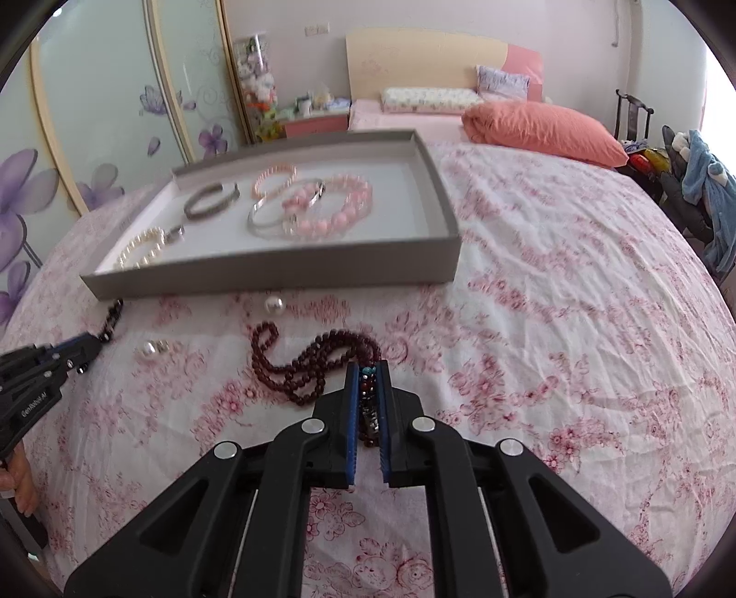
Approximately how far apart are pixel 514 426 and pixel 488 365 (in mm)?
34

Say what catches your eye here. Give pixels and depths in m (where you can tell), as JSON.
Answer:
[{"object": "tray", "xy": [276, 276], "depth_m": 0.160}, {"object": "dark red bead necklace", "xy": [295, 364]}]

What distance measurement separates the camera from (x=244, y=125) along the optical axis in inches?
71.17

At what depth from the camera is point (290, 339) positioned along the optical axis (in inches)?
5.83

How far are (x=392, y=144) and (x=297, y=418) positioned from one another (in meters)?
0.284

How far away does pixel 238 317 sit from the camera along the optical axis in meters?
0.161

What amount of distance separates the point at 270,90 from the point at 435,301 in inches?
84.97

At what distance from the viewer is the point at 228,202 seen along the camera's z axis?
0.248m

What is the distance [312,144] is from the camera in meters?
0.286

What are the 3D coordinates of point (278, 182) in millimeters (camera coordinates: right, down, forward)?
(-93, -120, 268)

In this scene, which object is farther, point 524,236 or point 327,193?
point 327,193

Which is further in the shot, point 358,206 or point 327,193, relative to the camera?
point 327,193

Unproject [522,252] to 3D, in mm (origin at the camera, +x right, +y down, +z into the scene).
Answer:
(109, -33, 178)

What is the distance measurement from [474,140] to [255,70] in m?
1.544

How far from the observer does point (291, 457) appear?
0.061m

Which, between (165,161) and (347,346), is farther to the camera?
(165,161)

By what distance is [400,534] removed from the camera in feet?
0.270

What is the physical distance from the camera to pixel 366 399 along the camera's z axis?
11.2cm
